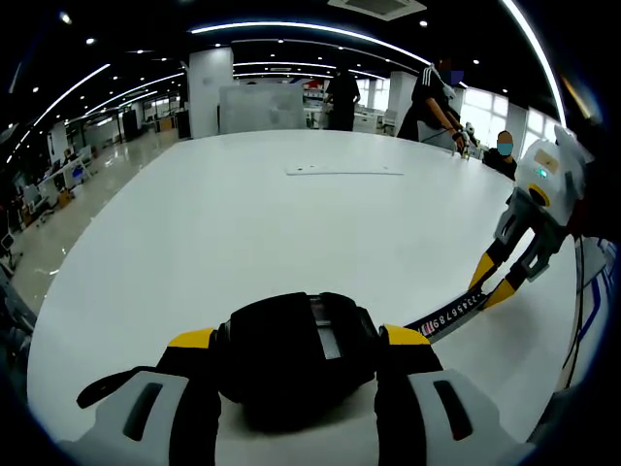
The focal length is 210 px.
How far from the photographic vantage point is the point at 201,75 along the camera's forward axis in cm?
273.4

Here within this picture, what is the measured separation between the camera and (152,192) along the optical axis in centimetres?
34.6

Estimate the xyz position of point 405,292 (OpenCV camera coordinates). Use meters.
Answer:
(0.102, 0.056, 0.187)

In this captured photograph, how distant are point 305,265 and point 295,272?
0.014 metres

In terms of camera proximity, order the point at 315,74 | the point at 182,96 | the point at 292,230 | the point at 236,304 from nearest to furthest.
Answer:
the point at 236,304, the point at 292,230, the point at 182,96, the point at 315,74

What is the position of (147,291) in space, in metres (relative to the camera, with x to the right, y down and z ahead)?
(-0.167, 0.058, 0.165)

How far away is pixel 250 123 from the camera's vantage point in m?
0.909

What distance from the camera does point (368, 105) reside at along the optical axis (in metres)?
5.188

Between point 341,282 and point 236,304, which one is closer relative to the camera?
point 236,304

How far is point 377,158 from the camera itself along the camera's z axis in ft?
1.910

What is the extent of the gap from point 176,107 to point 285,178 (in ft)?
17.022

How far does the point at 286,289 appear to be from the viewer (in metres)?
0.187

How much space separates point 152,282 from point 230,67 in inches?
185.48

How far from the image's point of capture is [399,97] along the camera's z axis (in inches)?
173.61

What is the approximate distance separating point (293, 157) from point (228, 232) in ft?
1.113

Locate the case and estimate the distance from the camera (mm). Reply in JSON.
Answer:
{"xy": [296, 354], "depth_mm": 71}

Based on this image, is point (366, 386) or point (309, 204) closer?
point (366, 386)

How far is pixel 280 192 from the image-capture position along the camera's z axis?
34.4 cm
